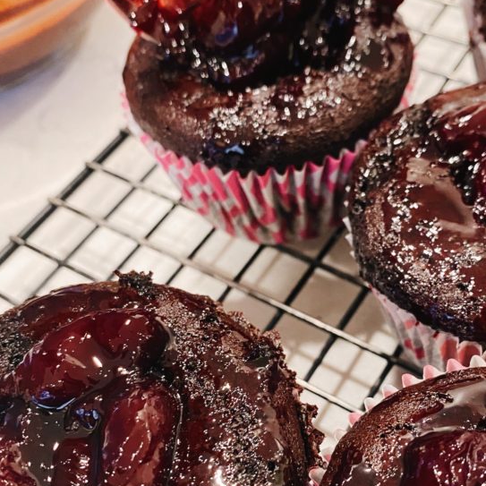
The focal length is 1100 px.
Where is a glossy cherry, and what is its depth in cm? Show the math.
Position in the image: (88, 355)
Endpoints: (11, 388), (159, 324)
Apparent size = sqrt((159 - 11)^2 + (388 - 324)^2) = 161 px
True size: about 2.9 cm
Distance = focal length * true size / apparent size = 1100 * 2.9 / 161 = 19.8 cm
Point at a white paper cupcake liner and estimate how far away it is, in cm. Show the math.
Position in the image: (262, 192)
Endpoints: (174, 183), (345, 198)
Apparent size = sqrt((345 - 174)^2 + (198 - 183)^2) = 172 px
True size: about 4.0 cm
Distance = focal length * true size / apparent size = 1100 * 4.0 / 172 = 25.6 cm
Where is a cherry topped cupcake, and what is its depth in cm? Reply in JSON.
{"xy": [263, 61], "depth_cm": 24.5}
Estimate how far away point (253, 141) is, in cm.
24.4
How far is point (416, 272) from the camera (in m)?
0.22
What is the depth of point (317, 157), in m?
0.25
